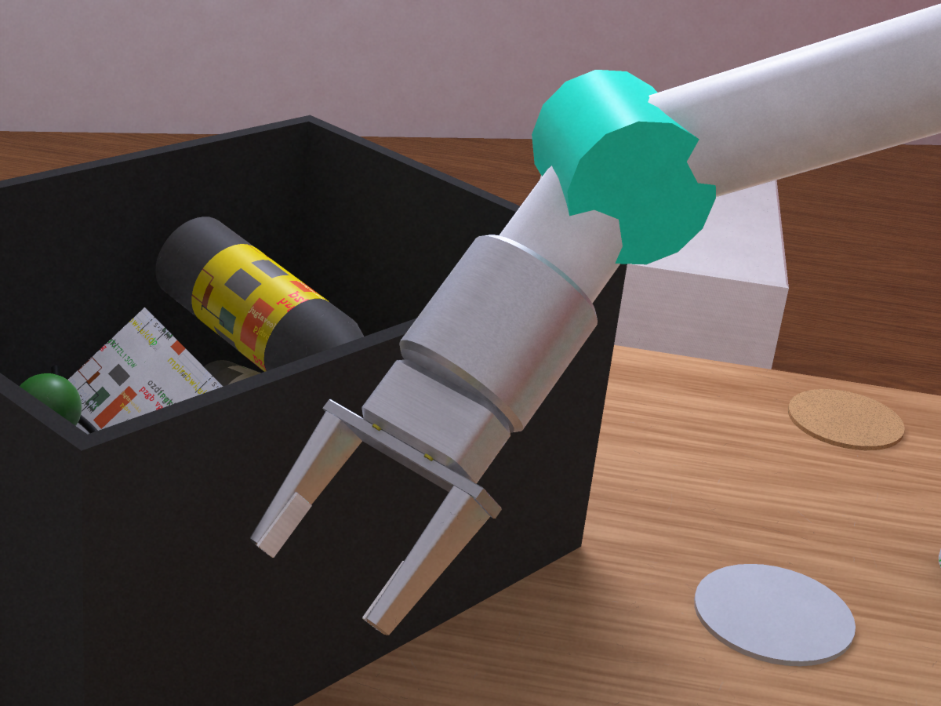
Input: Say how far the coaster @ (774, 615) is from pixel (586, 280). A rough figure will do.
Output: 38 cm
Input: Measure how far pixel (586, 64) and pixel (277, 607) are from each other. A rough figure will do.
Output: 342 cm
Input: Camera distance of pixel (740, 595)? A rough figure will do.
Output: 102 cm
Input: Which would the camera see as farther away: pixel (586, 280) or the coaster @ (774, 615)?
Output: The coaster @ (774, 615)
